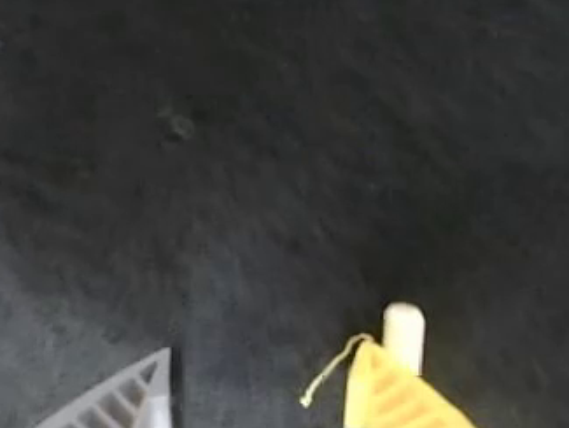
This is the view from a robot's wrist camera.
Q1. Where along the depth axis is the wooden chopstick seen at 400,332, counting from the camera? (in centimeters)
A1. Depth: 12.2cm.

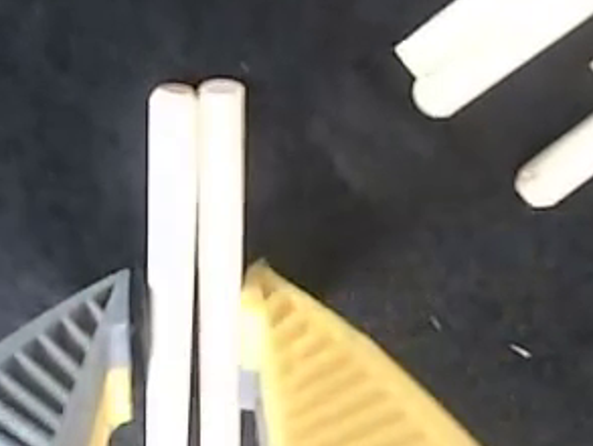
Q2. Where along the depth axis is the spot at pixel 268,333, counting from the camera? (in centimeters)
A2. Depth: 11.2cm.

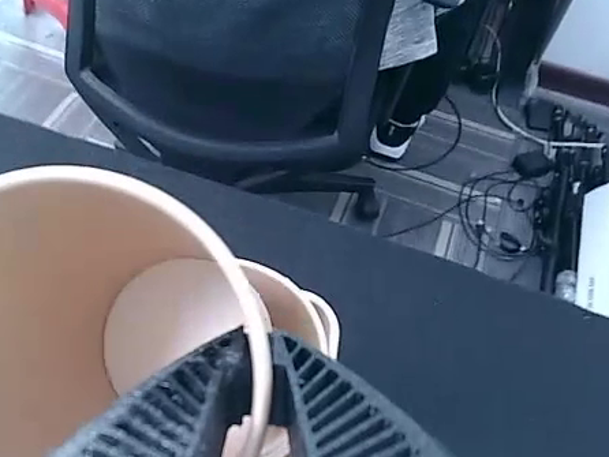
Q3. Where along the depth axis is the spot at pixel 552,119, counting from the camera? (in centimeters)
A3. Depth: 160.8cm.

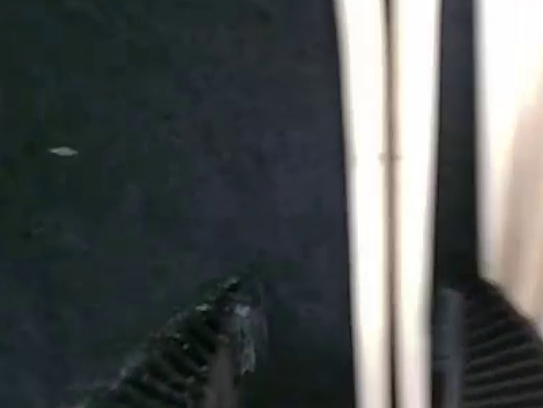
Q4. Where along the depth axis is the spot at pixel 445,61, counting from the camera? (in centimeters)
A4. Depth: 9.8cm.

